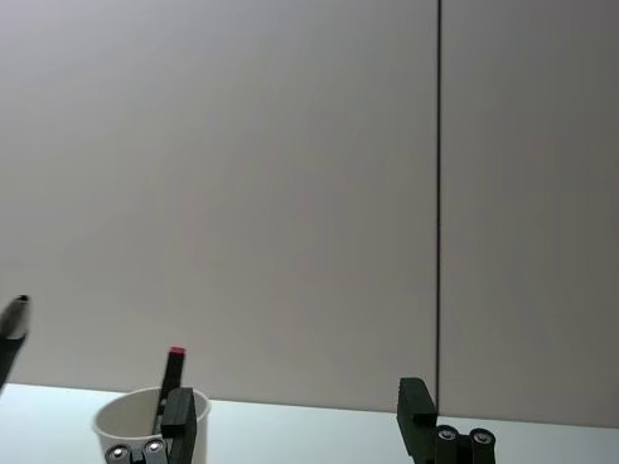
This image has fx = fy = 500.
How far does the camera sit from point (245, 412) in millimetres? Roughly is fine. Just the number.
596
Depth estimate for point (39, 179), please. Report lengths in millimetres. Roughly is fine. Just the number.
634
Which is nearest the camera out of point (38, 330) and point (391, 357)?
point (391, 357)
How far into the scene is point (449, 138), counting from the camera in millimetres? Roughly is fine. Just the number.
538
